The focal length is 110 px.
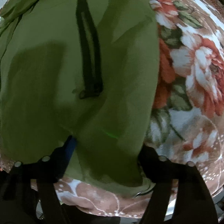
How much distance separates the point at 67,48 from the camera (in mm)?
111

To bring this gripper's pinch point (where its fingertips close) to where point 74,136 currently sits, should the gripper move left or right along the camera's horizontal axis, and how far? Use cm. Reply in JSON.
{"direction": "left", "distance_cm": 3.2}

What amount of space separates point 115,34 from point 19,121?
17.5cm

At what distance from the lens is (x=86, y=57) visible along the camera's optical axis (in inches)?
4.37

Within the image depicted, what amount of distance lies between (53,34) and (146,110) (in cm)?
16.2

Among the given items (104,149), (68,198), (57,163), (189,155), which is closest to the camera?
(57,163)

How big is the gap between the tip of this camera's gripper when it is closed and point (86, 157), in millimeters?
36

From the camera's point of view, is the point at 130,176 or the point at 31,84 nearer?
the point at 130,176

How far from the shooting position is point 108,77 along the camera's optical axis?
10.9cm

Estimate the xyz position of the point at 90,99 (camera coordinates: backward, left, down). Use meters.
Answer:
(-0.114, 0.024, -0.014)

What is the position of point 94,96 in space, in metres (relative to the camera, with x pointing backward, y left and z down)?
(-0.113, 0.018, -0.017)

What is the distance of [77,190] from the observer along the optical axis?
14.0 centimetres

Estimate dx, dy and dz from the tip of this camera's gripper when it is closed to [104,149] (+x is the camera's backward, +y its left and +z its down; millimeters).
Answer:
(36, -2, -2)

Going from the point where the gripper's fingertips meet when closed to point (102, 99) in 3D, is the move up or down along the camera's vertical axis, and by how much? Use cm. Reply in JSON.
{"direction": "up", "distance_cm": 5.0}

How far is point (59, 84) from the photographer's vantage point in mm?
116

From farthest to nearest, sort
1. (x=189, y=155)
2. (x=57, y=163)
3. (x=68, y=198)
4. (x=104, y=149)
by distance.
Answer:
(x=68, y=198), (x=189, y=155), (x=104, y=149), (x=57, y=163)

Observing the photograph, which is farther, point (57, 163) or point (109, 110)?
point (109, 110)

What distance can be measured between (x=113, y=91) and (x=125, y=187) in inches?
3.49

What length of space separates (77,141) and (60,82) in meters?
0.073

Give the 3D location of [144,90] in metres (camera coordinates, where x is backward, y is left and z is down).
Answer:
(-0.080, -0.026, -0.017)

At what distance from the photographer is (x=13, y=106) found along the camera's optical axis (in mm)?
107

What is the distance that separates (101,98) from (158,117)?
0.225 ft

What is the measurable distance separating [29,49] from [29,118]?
4.29 inches

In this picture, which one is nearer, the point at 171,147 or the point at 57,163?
the point at 57,163

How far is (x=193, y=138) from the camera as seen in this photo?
0.373 ft

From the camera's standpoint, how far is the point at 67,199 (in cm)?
14.2

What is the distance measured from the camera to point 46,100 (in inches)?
4.58
